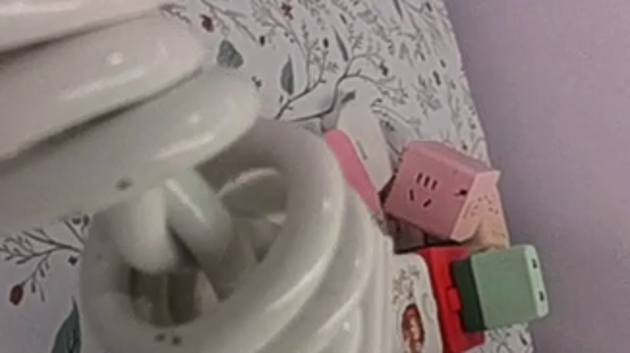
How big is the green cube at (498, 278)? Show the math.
True size ~ 4.2 cm
Edge pixels: (493, 251), (508, 325)
Size in the image = sqrt((508 - 493)**2 + (325 - 251)**2) = 76 px
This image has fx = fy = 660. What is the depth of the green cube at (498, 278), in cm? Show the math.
Depth = focal length * true size / size in the image = 660 * 4.2 / 76 = 36.5 cm
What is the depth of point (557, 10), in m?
0.724
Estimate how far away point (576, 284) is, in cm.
75.5
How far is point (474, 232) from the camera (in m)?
0.506
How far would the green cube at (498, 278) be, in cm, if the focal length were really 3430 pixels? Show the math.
Depth = focal length * true size / size in the image = 3430 * 4.2 / 76 = 189.6 cm
